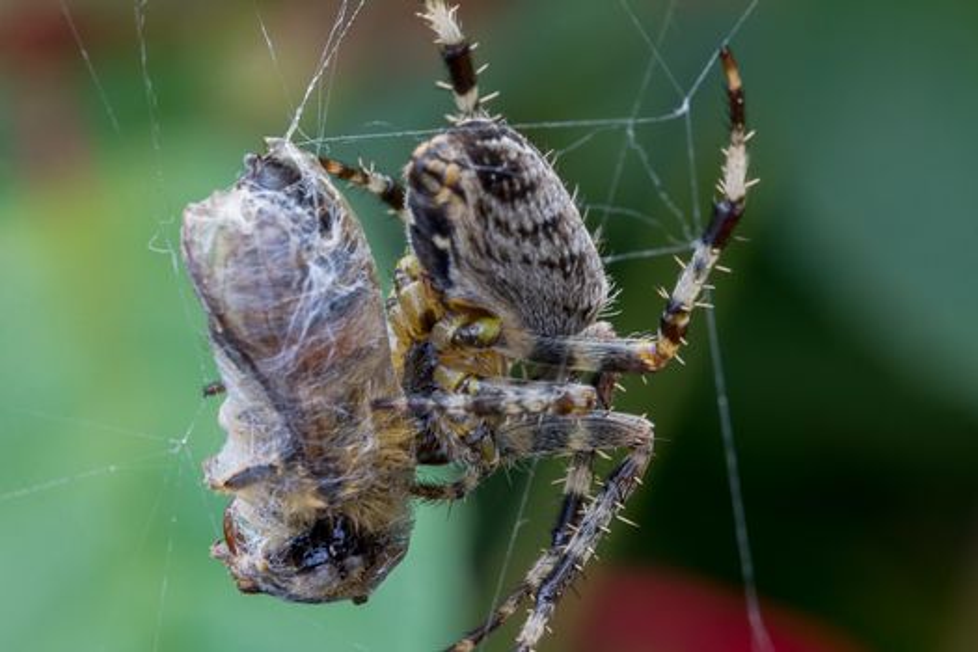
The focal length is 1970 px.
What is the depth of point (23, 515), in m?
0.066
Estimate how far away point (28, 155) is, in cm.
7.1
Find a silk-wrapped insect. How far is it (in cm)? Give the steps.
Pixel: (298, 386)
Edge pixels: (269, 140), (328, 598)
Apparent span = √((328 - 269)² + (598 - 140)²) = 462 px
True span ≈ 1.3 cm
Distance from the camera = focal length × true span / apparent span = 1970 × 1.3 / 462 = 5.5 cm
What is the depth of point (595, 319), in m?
0.065
